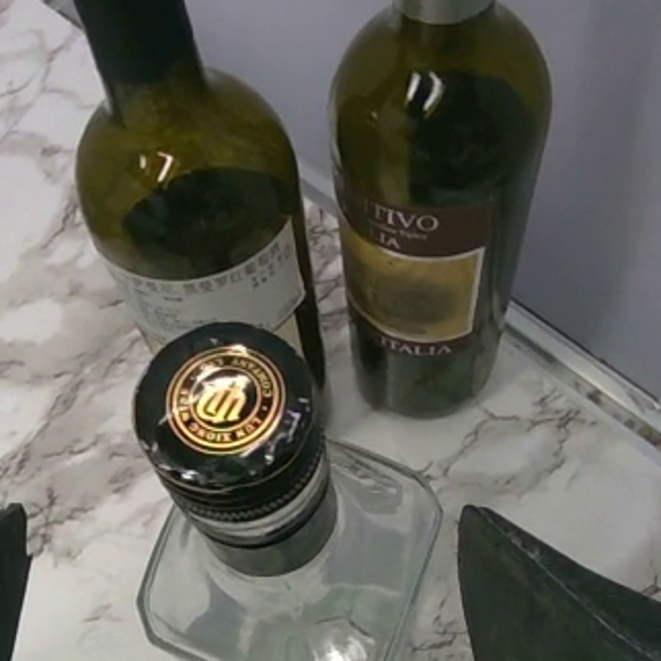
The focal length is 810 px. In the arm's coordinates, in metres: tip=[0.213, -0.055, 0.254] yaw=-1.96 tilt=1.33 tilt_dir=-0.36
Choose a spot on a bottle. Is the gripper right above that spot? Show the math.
Bottle: pixel (440, 103)
Going straight down, the gripper lands at: (239, 532)
Error right in the image ~ 0.052 m
Error up in the image ~ 0.145 m
Image right, in the arm's axes = (cos(yaw), sin(yaw)) = (cos(-1.96), sin(-1.96)) = (-0.379, -0.925)
Image up, in the arm's axes = (-sin(yaw), cos(yaw)) = (0.925, -0.379)
Move = error right * image right + error up * image up = 0.052 * (-0.379, -0.925) + 0.145 * (0.925, -0.379) = (0.114, -0.103) m
Goal = tip + move = (0.213, -0.055) + (0.114, -0.103) = (0.327, -0.158) m
Distance to move = sqrt(0.114**2 + (-0.103)**2) = 0.154 m
Lined up (within 0.02 m)? 0.154 >= 0.02, so no
